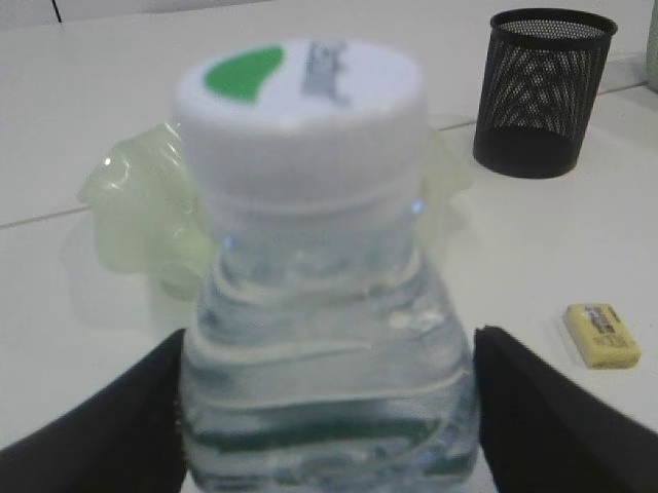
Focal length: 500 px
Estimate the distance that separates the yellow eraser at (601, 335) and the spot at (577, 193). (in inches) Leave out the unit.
6.0
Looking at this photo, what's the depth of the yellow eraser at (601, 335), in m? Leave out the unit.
0.240
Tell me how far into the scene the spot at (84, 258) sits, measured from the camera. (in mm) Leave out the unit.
321
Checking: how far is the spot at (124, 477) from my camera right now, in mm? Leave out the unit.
79
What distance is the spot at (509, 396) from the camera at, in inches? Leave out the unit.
3.9
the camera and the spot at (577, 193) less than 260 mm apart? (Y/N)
N
